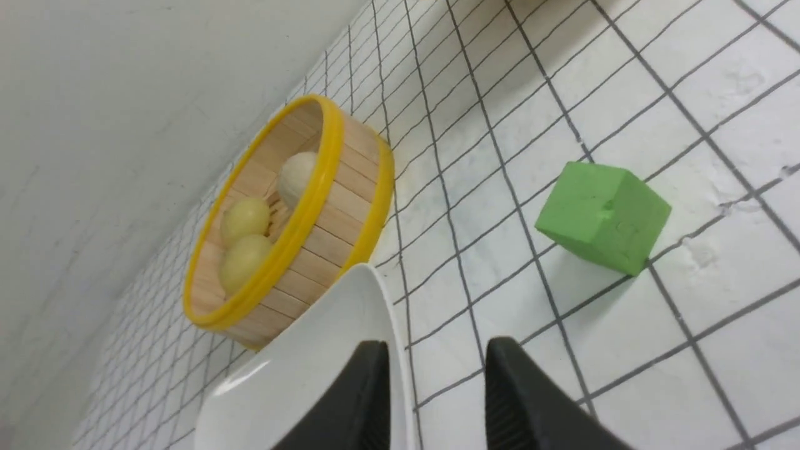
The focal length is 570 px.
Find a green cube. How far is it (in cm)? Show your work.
Location: (604, 214)
Edges: (553, 188), (655, 239)
Size in the image = √((655 − 553)² + (239 − 188)²) = 114 px
Real size ≈ 4.8 cm
Depth = focal length × real size ÷ size in the image = 570 × 4.8 ÷ 114 = 24.0 cm
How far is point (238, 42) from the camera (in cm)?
80.0
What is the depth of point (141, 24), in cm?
76.9
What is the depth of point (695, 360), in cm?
20.9
